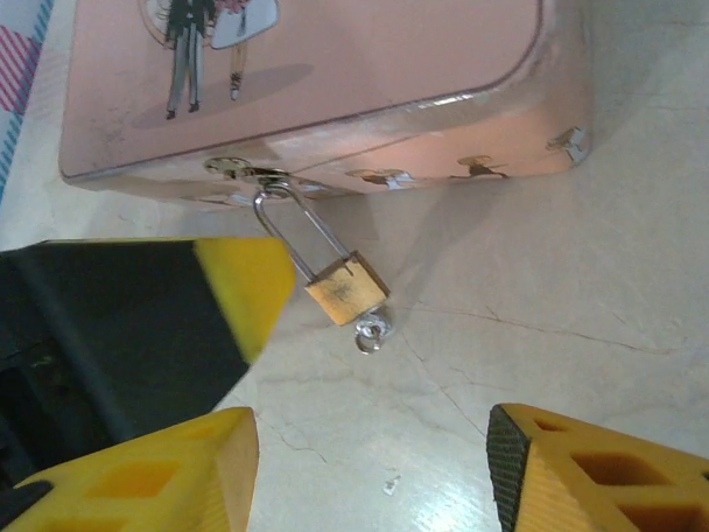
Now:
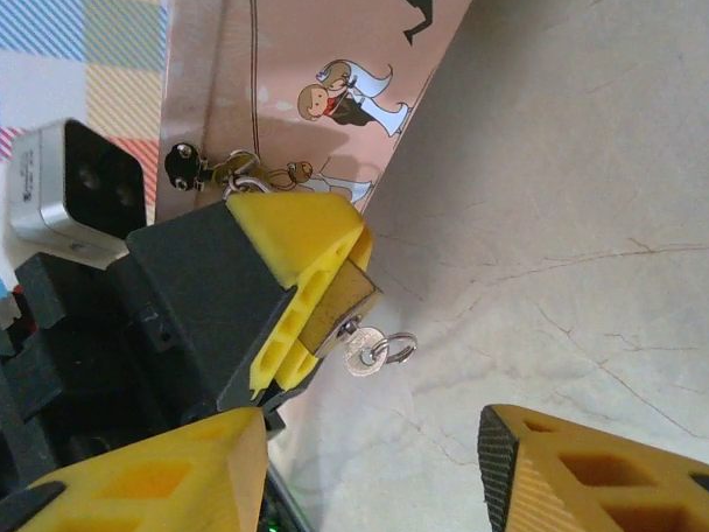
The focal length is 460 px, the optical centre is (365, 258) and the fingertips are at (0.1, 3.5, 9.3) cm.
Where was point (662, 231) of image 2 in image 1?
[509, 309]
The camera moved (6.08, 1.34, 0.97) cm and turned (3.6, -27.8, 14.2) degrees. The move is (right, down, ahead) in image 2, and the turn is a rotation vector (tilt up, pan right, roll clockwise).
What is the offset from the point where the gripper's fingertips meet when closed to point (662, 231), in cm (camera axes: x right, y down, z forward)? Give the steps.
Match in image 1: (509, 309)
Lens distortion: small
With the camera's turn undone = (509, 309) rotated by (-3.6, 27.8, -14.2) degrees = (846, 277)
Disparity in x = 846 - 662 = 184 px
Pixels from centre = 846 - 365 = 481 px
Depth = (focal length * move right - pixels from centre * move ahead) / disparity = (460 * 6.08 - 481 * 0.97) / 184 = (2796.8 - 466.57) / 184 = 2330.23 / 184 = 12.7 cm
Right of the camera = (x - centre x) * depth / focal length = (662 - 365) * 12.7 / 460 = 8.2 cm
Down from the camera = (y - centre y) * depth / focal length = (231 - 258) * 12.7 / 460 = -0.7 cm
Offset = (right, down, depth) - fingertips = (8.2, -0.7, 12.7) - (0.1, 3.5, 9.3) = (8.1, -4.2, 3.4) cm
Between the fingers? no
